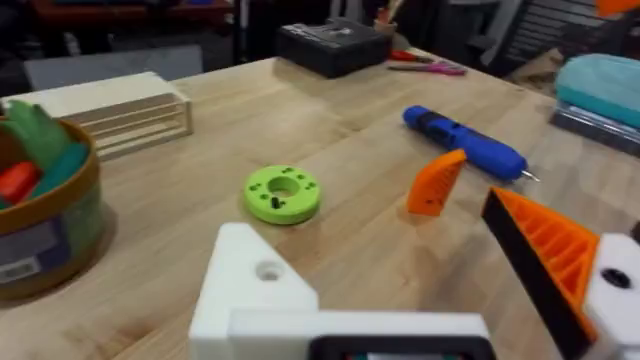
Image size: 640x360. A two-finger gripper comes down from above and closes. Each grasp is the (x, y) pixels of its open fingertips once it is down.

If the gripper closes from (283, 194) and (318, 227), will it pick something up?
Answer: Yes

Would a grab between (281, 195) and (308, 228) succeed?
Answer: Yes

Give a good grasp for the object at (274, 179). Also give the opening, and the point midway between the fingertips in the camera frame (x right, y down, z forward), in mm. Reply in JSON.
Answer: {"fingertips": [[286, 195], [296, 232]], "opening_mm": 59, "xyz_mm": [-29, 33, 407]}

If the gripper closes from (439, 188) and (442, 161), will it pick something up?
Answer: Yes

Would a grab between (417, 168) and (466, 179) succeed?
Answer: Yes

